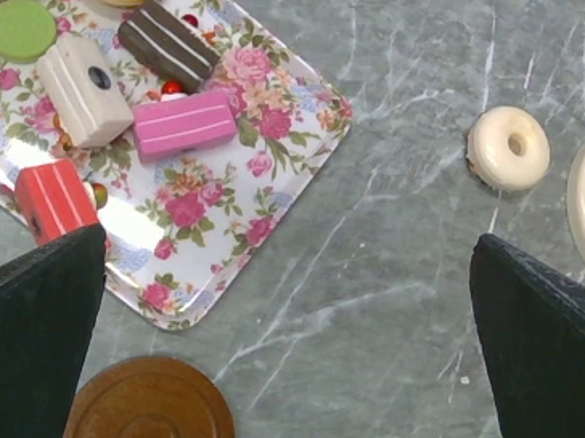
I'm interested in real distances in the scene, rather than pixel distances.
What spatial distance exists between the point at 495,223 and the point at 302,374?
0.197 meters

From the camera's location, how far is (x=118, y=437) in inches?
15.80

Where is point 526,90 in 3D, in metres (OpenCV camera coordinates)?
(0.204, -0.112, 0.535)

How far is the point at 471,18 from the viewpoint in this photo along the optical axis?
53.1cm

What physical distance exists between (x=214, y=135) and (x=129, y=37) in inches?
3.56

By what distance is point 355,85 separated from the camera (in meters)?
0.491

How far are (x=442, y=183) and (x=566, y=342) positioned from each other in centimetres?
41.7

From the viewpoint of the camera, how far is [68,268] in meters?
0.130

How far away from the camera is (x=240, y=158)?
454 mm

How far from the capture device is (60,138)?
42.1 centimetres

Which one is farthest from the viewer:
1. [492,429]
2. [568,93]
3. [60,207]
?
[568,93]

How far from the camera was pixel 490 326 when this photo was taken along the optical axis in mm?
132

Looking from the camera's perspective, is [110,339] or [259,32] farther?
[259,32]

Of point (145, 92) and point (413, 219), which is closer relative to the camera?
point (145, 92)

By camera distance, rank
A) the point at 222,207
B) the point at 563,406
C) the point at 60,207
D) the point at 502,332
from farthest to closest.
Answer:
the point at 222,207
the point at 60,207
the point at 502,332
the point at 563,406

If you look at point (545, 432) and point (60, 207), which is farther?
point (60, 207)

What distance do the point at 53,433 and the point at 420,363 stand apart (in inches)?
14.86

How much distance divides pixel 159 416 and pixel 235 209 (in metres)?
0.144

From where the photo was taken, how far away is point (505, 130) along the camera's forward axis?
1.593ft

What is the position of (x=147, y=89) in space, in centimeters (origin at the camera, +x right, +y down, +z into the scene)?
(-10.3, -9.2, 44.1)

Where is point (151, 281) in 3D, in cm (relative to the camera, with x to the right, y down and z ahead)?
(-9.3, 4.1, 42.6)

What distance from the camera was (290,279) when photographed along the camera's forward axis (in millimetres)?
454

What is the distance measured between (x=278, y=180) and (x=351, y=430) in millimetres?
183
